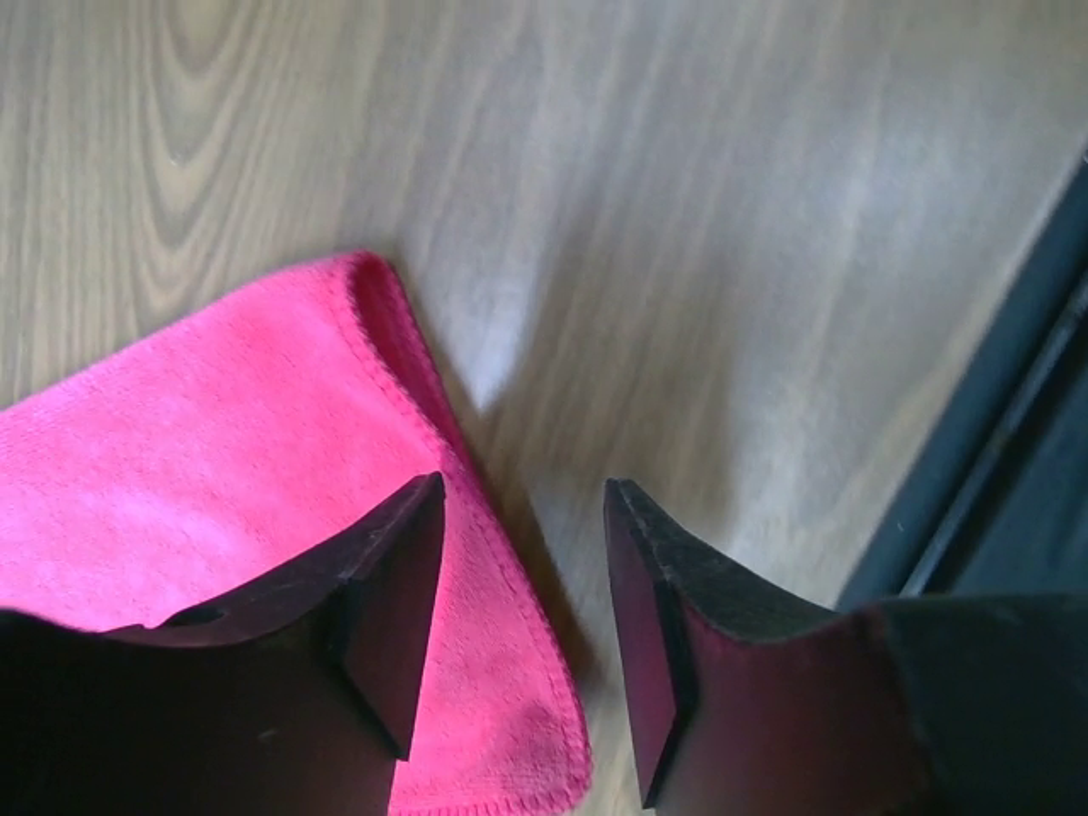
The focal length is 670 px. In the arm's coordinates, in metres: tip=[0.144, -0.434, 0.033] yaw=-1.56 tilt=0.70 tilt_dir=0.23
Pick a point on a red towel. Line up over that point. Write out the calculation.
Red towel: at (235, 437)
Spot straight below the gripper: (535, 471)
Error right in the picture ~ -0.079 m
Error up in the picture ~ 0.007 m
Picture right, in the arm's axes = (cos(yaw), sin(yaw)) = (cos(-1.56), sin(-1.56)) = (0.011, -1.000)
Picture up, in the arm's axes = (-sin(yaw), cos(yaw)) = (1.000, 0.011)
Move = error right * picture right + error up * picture up = -0.079 * (0.011, -1.000) + 0.007 * (1.000, 0.011) = (0.006, 0.079) m
Goal = tip + move = (0.144, -0.434) + (0.006, 0.079) = (0.150, -0.355) m
Length of the move = sqrt(0.006**2 + 0.079**2) = 0.079 m
Lined up to begin with (within 0.02 m)? 0.079 >= 0.02, so no
